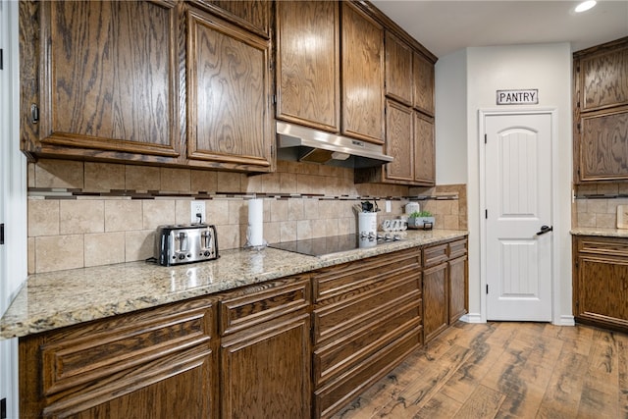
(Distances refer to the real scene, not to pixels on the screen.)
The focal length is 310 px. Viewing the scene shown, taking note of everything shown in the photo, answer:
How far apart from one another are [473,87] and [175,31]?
281cm

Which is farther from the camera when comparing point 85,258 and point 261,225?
point 261,225

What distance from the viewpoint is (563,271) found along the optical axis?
9.71 feet

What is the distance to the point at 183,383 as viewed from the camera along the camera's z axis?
1.08m

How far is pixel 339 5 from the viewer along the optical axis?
7.18ft

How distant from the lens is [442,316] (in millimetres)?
2646

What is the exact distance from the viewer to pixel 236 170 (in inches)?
65.4

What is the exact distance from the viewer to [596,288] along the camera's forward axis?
9.30 feet

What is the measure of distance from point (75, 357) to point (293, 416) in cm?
98

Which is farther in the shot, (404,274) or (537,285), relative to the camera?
(537,285)

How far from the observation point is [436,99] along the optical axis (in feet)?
10.8

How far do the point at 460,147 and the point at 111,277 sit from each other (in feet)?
10.2

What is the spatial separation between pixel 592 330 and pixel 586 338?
0.81 feet

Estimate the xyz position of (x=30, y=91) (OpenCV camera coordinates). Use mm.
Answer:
(-969, -403, 1053)

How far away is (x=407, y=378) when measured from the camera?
2.06m

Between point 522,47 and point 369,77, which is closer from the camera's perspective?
point 369,77

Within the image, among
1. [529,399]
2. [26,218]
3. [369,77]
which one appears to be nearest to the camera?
[26,218]

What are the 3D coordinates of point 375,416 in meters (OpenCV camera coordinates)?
(0.34, 1.15, 1.70)

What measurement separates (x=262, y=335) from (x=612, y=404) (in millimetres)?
2073

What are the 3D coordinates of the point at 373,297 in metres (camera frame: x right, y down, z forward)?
(0.37, 0.55, 1.91)

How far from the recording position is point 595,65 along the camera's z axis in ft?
9.98

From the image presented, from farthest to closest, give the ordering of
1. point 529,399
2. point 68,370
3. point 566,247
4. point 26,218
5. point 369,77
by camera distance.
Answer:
point 566,247
point 369,77
point 529,399
point 26,218
point 68,370

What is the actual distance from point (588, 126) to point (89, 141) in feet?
13.4
